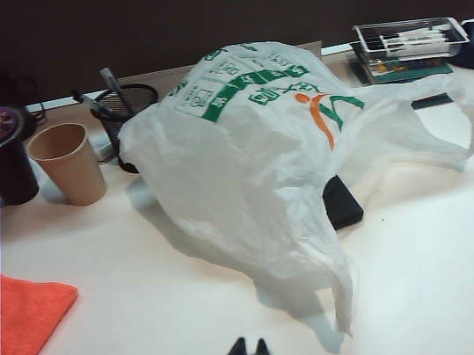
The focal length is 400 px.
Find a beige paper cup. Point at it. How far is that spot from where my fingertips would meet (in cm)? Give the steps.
Where the fingertips would meet: pixel (250, 354), depth: about 9.5 cm
Beige paper cup: pixel (61, 148), depth: about 54.3 cm
Ahead = object depth - fingertip depth = 54.3 - 9.5 = 44.8 cm
Right of the fingertips: about -29.8 cm
Down from the fingertips: about -9.9 cm
Distance = sqrt(ahead^2 + right^2 + down^2) = sqrt(44.8^2 + (-29.8)^2 + (-9.9)^2) = 54.7 cm
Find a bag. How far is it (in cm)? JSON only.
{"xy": [237, 153], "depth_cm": 40.6}
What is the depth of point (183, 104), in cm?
44.0
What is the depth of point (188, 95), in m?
0.445
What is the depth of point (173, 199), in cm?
44.4
